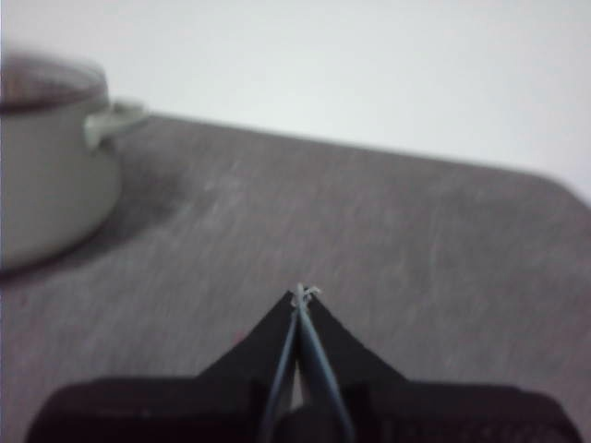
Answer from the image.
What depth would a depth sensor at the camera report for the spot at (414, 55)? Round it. ~27 in
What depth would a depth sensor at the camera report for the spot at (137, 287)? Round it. ~13 in
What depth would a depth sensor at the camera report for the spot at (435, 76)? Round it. ~27 in
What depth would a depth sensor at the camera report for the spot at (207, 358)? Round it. ~11 in
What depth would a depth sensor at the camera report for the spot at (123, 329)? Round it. ~12 in
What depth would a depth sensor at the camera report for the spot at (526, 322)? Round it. ~14 in
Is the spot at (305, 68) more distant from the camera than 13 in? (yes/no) Yes
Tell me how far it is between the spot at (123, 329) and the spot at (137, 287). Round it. ~2 in
